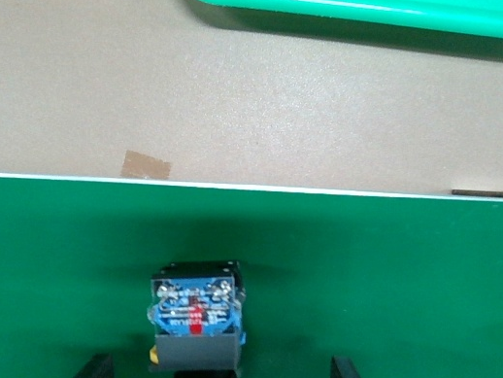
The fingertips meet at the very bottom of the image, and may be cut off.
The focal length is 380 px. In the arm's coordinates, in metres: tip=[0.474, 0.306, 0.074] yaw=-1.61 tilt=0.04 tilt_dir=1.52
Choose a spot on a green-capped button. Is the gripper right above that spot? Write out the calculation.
Green-capped button: pixel (195, 326)
Going straight down, the gripper lands at: (225, 366)
Error right in the picture ≈ -0.008 m
Error up in the picture ≈ 0.027 m
Picture right, in the arm's axes = (cos(yaw), sin(yaw)) = (cos(-1.61), sin(-1.61)) = (-0.039, -0.999)
Picture up, in the arm's axes = (-sin(yaw), cos(yaw)) = (0.999, -0.039)
Move = error right × picture right + error up × picture up = -0.008 × (-0.039, -0.999) + 0.027 × (0.999, -0.039) = (0.027, 0.007) m
New position = tip + move = (0.474, 0.306) + (0.027, 0.007) = (0.501, 0.313) m
Distance to move = √(0.027² + 0.007²) = 0.028 m
Lined up (within 0.02 m)? 0.028 ≥ 0.02, so no
